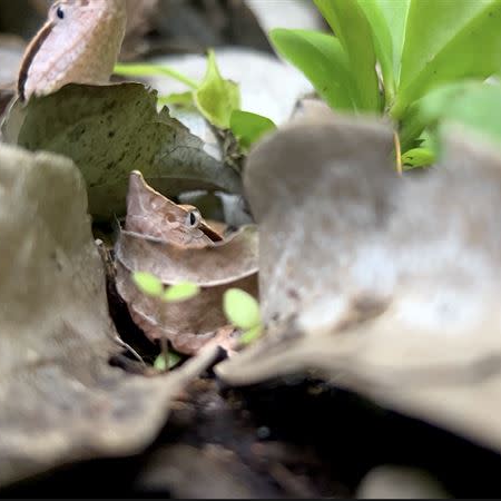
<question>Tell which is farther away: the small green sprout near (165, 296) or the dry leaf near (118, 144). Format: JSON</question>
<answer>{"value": "dry leaf"}</answer>
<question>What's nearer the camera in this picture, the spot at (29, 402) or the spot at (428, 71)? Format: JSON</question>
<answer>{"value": "spot at (29, 402)"}</answer>
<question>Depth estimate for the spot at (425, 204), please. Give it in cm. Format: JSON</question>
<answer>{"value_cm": 16.8}</answer>
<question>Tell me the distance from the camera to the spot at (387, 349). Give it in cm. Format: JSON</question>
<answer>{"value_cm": 15.9}</answer>
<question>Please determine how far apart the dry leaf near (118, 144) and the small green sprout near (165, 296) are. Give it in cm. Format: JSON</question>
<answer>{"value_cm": 5.7}</answer>
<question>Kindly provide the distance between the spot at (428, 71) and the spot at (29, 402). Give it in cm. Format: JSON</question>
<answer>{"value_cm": 9.8}</answer>
